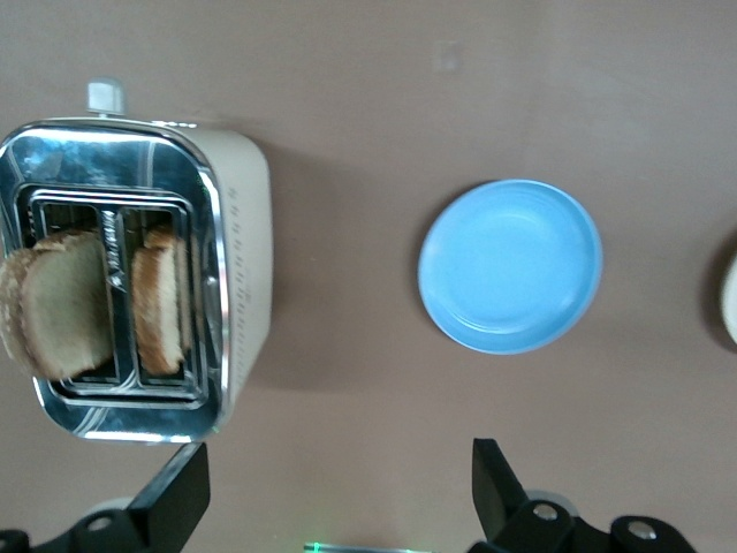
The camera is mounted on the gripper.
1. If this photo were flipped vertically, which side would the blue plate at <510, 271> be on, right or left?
Right.
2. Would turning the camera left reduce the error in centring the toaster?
Yes.
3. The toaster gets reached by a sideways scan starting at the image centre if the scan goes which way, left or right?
Left.
